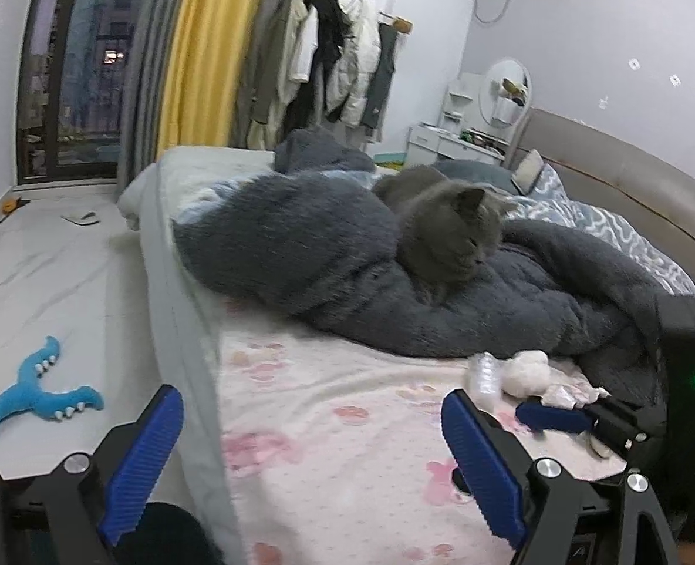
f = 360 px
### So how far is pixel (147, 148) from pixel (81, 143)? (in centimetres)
63.2 cm

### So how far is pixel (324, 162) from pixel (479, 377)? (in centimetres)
55.3 cm

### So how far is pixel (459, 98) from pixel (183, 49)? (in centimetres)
198.2 cm

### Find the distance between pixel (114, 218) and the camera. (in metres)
1.452 m

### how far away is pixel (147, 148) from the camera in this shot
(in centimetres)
155.5 cm

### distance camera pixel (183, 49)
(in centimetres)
140.9 cm

